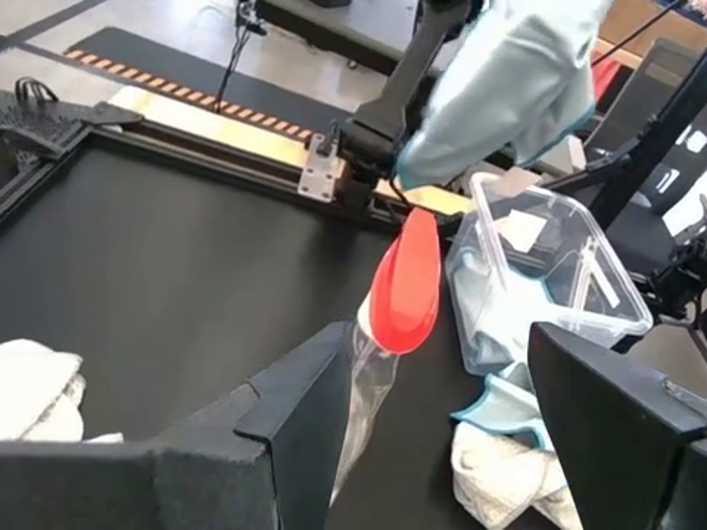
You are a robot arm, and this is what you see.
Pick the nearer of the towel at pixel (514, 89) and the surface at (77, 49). towel at pixel (514, 89)
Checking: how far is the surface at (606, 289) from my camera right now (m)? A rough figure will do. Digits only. 0.55
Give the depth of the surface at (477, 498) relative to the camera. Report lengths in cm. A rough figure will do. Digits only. 43
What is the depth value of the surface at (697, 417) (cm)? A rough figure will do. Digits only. 6
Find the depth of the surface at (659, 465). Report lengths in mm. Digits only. 58
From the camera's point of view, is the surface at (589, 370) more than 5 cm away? yes
